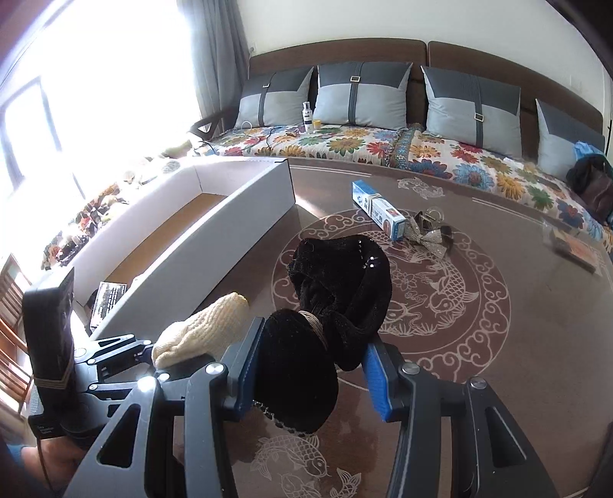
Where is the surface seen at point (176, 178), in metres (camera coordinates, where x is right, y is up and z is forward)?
(-0.341, 0.213, 0.502)

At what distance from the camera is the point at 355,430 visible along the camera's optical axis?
18.8 centimetres

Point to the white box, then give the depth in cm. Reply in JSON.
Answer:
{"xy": [229, 229], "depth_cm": 33.8}

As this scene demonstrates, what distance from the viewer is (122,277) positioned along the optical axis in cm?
38.9

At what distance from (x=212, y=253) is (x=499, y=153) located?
1317 millimetres

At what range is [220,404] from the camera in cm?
6.3

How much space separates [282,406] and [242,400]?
3.1 centimetres

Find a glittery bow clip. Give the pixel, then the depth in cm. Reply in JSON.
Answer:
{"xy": [428, 229], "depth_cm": 33.8}

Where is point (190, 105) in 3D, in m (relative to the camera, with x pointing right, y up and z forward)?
(-0.947, 1.241, 1.370)

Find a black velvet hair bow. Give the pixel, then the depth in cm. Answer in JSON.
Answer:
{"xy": [337, 299], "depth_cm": 11.9}

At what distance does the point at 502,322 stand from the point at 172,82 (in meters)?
2.15

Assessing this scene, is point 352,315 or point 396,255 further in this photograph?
point 396,255

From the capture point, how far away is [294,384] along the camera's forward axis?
9.2 cm

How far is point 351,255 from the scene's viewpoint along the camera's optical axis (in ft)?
0.42

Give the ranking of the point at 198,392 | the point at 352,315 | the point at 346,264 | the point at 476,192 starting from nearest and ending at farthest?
the point at 198,392
the point at 352,315
the point at 346,264
the point at 476,192

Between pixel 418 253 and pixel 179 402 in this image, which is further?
pixel 418 253

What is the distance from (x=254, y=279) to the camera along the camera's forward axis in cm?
34.7

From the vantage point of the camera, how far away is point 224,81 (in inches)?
52.30

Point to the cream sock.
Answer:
(202, 329)

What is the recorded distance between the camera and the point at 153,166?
0.90m

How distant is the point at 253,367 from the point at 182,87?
2.05 metres
